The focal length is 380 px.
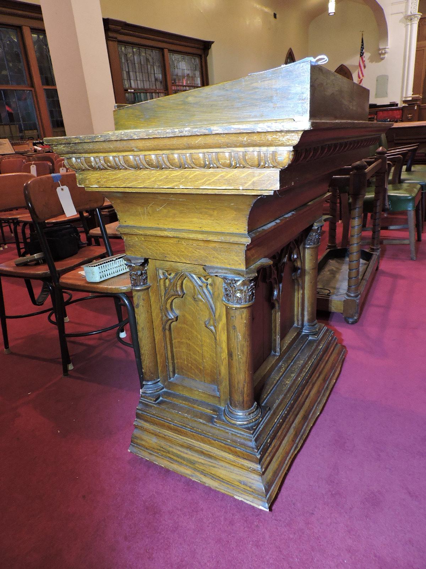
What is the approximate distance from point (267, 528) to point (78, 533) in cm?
53

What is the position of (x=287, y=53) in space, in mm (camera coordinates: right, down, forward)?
(2056, -6416, 10555)

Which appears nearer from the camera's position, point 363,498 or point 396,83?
point 363,498

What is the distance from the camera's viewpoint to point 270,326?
55.5 inches

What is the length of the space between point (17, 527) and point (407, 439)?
128cm

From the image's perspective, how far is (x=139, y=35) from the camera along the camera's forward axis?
6680mm

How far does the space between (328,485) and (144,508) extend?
57 centimetres

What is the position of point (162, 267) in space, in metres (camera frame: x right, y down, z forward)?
(-0.15, -0.05, 1.16)

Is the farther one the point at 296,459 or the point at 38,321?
the point at 38,321

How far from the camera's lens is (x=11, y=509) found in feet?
3.81

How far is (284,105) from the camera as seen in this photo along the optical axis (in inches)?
32.0

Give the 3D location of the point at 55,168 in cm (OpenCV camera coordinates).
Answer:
(-192, -142, 464)

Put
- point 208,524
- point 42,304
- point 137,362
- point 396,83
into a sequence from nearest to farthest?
point 208,524 < point 137,362 < point 42,304 < point 396,83

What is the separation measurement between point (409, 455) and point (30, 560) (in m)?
1.17

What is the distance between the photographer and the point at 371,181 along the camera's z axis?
341 cm

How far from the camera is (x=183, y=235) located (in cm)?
103

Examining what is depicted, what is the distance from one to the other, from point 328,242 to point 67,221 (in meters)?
2.12

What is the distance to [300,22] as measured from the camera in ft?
35.9

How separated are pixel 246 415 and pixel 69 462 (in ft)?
2.19

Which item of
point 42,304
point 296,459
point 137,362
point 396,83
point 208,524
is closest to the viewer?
point 208,524

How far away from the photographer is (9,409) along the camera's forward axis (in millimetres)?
1623

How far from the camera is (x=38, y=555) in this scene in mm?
1020
